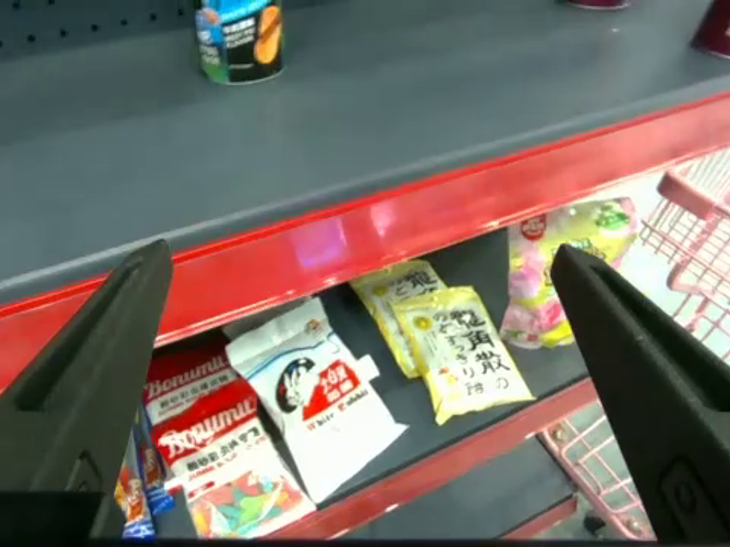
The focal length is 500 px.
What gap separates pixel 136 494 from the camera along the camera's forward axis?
0.51 metres

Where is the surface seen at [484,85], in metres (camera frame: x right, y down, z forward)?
(0.081, -0.129, 0.352)

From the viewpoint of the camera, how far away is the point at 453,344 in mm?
679

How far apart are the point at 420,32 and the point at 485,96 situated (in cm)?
14.0

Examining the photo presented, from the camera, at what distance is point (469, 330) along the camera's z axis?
70.0 cm

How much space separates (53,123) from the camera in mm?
319

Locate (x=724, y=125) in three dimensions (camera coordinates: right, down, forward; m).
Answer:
(0.252, -0.104, 0.371)

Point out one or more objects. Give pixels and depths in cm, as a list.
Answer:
- green-blue can (241, 37): 33.4 cm

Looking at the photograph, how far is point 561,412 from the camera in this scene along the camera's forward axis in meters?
0.69

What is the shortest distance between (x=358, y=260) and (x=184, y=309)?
0.09 meters

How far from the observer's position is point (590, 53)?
39.5 centimetres

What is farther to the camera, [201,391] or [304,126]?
[201,391]

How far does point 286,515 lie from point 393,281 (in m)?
0.36

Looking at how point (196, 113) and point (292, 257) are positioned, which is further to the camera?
point (196, 113)

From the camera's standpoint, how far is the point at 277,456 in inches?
21.88

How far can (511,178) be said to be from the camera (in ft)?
0.97

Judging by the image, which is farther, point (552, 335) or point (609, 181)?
point (552, 335)

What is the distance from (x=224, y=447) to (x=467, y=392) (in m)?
0.30
